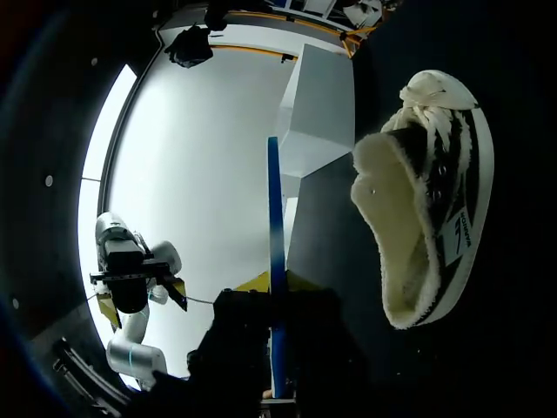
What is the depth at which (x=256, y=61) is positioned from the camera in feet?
4.655

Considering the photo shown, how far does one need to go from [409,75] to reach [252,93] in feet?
5.260

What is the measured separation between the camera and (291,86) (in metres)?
0.523

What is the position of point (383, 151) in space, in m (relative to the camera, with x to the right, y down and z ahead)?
(0.067, -0.035, 0.101)

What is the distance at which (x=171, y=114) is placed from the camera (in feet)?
4.502

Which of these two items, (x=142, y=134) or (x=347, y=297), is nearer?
(x=347, y=297)

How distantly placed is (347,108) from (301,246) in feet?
1.400

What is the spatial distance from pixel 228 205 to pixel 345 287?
1324 mm

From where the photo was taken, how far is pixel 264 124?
4.922ft

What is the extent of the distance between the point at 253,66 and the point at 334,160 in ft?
5.475

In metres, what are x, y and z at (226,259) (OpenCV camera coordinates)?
(-0.454, 0.454, 1.491)

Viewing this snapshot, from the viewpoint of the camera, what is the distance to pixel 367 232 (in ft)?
0.876

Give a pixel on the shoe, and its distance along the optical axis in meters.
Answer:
(435,200), 0.076 meters

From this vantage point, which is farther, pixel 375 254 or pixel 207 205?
pixel 207 205

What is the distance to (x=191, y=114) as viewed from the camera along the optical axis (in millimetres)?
1399

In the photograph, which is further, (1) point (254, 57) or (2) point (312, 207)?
(1) point (254, 57)

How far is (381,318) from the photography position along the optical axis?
0.183 meters

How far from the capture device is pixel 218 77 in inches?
55.11
